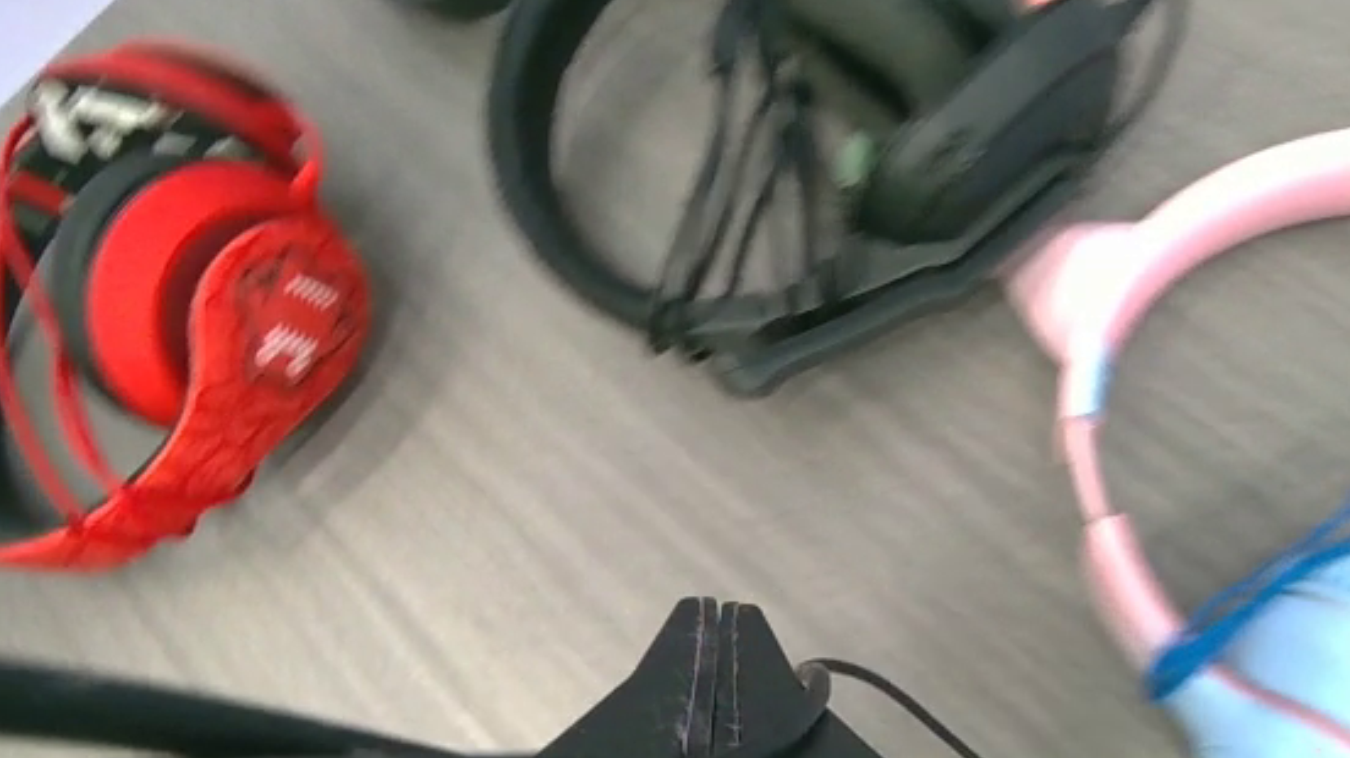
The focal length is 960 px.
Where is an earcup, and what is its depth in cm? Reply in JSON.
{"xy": [143, 231], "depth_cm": 26.5}
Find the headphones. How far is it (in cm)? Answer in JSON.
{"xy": [199, 304], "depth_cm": 26.6}
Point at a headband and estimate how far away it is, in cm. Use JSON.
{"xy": [1084, 292], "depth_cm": 26.7}
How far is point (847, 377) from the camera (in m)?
0.300
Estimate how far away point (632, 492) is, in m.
0.305
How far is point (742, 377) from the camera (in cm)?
27.3
